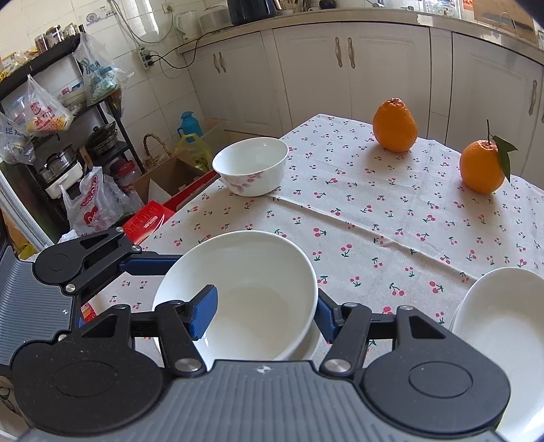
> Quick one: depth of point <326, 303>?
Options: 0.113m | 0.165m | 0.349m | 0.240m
0.113m
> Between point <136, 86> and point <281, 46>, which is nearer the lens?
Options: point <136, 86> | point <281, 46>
point <281, 46>
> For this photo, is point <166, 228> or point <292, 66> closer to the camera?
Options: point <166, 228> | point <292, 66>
point <166, 228>
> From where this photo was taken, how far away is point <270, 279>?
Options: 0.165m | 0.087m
0.165m
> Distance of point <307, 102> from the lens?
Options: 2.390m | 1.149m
1.149m
